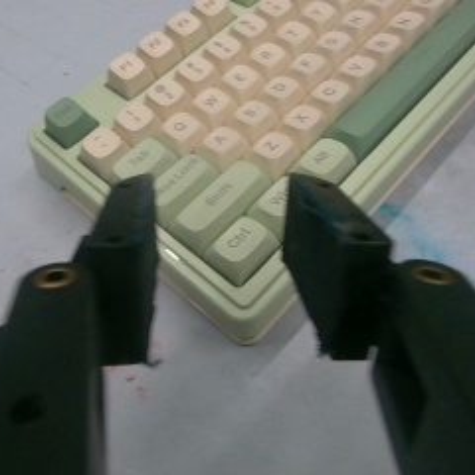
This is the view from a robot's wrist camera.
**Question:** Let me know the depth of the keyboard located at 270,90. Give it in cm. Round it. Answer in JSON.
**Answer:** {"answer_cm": 19}

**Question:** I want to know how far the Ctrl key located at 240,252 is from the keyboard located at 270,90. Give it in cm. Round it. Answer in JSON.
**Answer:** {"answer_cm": 8}

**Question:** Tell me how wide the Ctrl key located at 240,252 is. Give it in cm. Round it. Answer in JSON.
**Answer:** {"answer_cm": 2}

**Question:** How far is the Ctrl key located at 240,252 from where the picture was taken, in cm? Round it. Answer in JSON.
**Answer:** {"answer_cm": 15}

